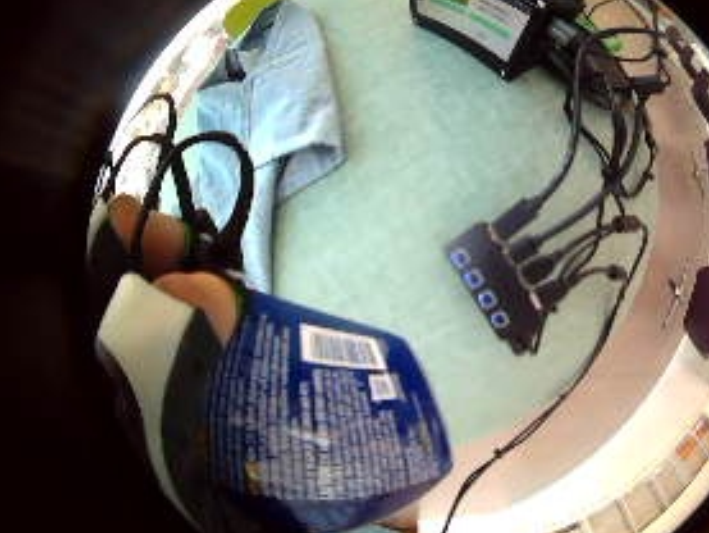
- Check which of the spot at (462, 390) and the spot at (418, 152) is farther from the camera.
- The spot at (462, 390).
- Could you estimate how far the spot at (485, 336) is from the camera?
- 0.163 m.
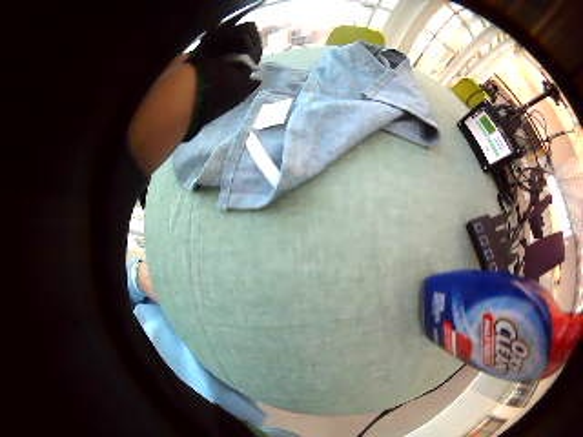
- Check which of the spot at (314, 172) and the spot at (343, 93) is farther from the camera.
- The spot at (343, 93).
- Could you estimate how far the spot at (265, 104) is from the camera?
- 0.138 m.
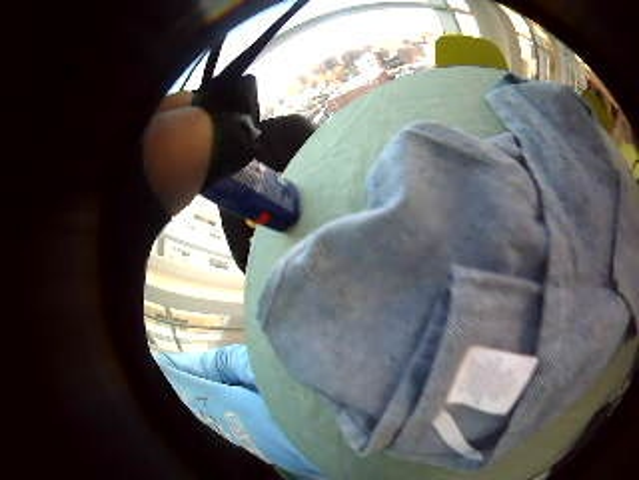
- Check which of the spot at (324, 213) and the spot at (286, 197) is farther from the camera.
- The spot at (286, 197).
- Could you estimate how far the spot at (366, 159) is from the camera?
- 0.137 m.
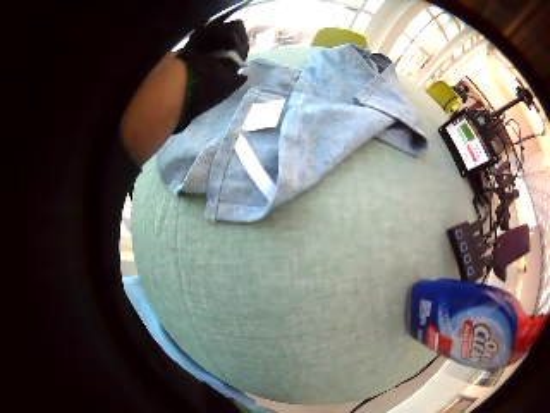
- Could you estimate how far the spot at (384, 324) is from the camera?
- 0.107 m.
